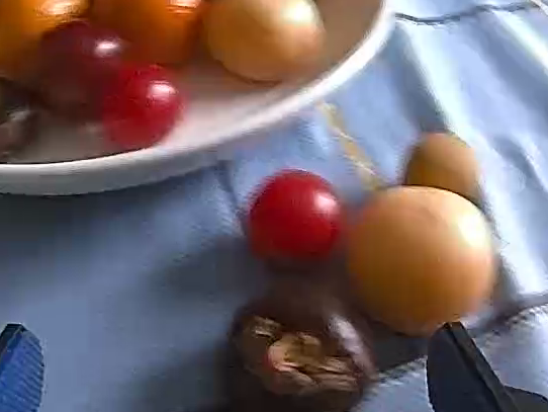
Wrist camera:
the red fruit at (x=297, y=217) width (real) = 3.0 cm
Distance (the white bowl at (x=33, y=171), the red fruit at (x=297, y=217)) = 8.1 cm
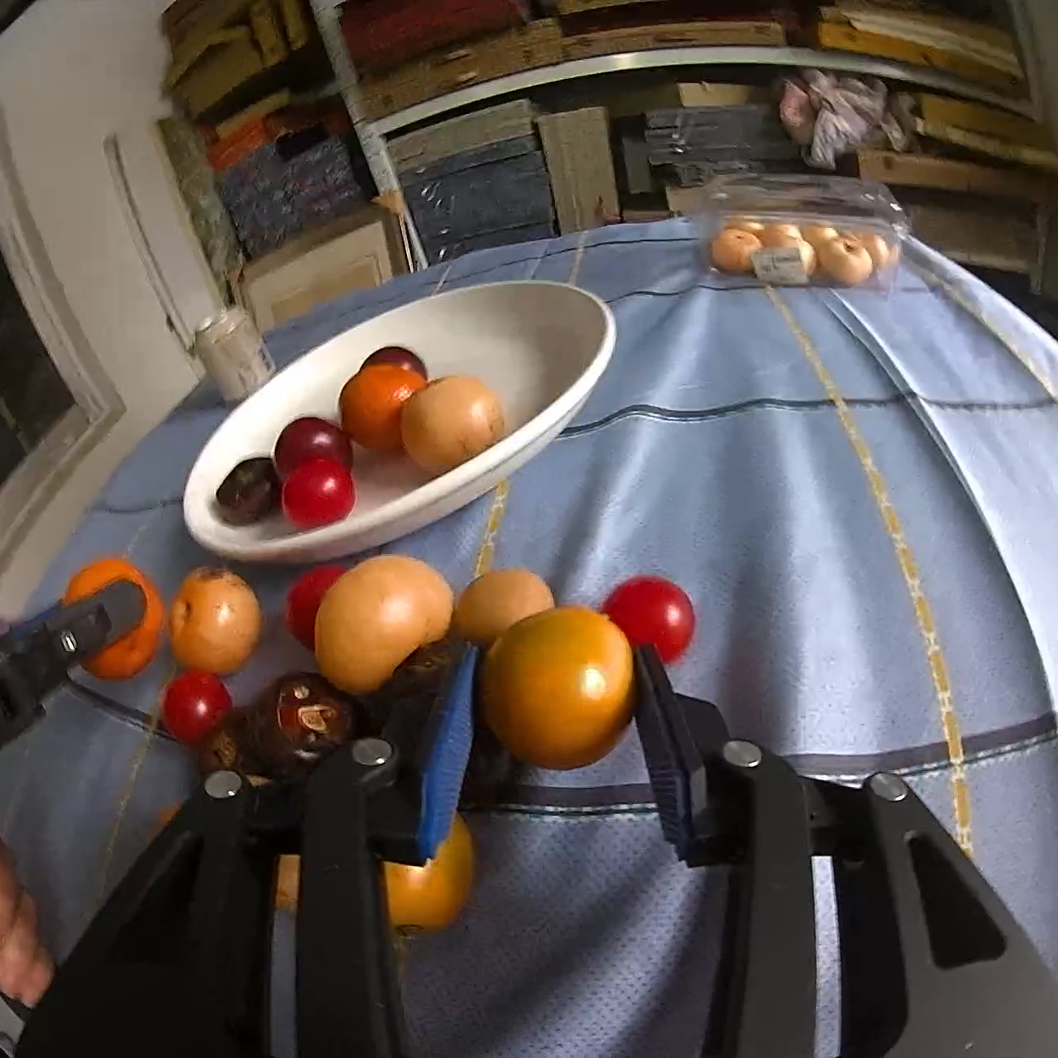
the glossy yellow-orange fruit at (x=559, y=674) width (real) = 3.4 cm
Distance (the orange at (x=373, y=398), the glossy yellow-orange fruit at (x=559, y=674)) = 16.9 cm
